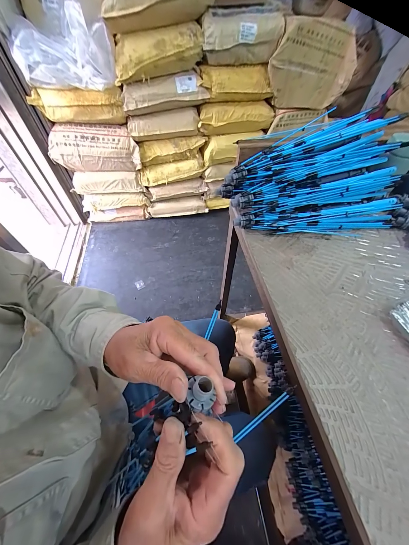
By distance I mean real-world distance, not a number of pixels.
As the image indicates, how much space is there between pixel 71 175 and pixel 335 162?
1.38 metres

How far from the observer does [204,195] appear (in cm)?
144.9

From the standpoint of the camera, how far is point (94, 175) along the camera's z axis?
4.081 feet

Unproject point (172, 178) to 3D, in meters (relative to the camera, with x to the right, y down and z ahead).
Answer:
(-0.208, -0.606, 1.345)

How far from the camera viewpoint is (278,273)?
0.34 meters

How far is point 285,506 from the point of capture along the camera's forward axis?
583mm

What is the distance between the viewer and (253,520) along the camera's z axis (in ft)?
2.25

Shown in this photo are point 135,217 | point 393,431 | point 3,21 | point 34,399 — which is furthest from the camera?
point 135,217

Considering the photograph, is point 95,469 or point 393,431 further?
point 95,469

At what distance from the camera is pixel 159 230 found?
147.6cm

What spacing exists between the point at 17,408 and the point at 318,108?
160.3 cm

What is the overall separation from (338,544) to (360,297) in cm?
60.3

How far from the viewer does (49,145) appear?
3.503ft

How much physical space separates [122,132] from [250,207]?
1.14m

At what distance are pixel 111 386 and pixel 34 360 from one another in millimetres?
200

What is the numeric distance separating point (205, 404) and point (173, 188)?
141.6 cm

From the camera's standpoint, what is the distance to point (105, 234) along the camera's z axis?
1.43 metres

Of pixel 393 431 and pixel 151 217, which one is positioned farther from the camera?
pixel 151 217

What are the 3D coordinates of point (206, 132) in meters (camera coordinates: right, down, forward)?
(0.009, -0.797, 1.194)

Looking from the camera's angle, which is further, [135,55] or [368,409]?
[135,55]

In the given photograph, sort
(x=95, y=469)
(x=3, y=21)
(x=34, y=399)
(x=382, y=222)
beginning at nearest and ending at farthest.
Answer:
(x=34, y=399), (x=95, y=469), (x=382, y=222), (x=3, y=21)

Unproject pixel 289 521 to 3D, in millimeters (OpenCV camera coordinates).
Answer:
(229, 672, 565)

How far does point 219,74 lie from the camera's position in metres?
1.00
